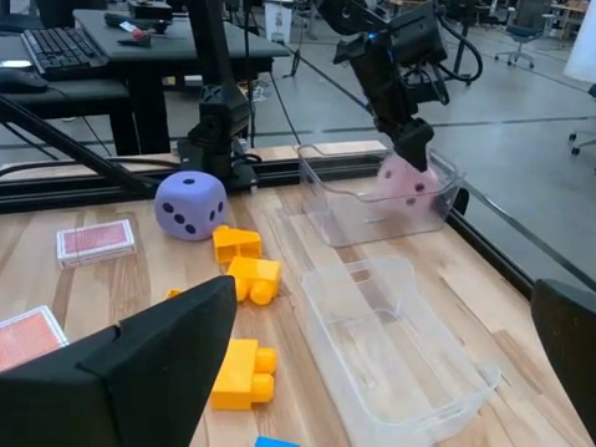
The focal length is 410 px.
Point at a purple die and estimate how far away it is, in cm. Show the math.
Pixel: (192, 193)
Opposite edges: (154, 205), (225, 205)
Span in pixels = 225 - 154 = 71 px
Real span ≈ 9.9 cm
Distance = focal length · real span / span in pixels = 410 · 9.9 / 71 = 57.2 cm
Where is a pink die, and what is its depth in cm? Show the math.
Pixel: (407, 186)
Opposite edges: (378, 177), (434, 197)
Span in pixels = √((434 - 378)² + (197 - 177)²) = 59 px
Real span ≈ 10.0 cm
Distance = focal length · real span / span in pixels = 410 · 10.0 / 59 = 69.5 cm
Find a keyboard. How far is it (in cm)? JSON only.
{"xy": [67, 56], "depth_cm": 101.6}
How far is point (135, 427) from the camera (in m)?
0.07
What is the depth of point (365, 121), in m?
3.79
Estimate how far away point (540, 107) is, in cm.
478.3
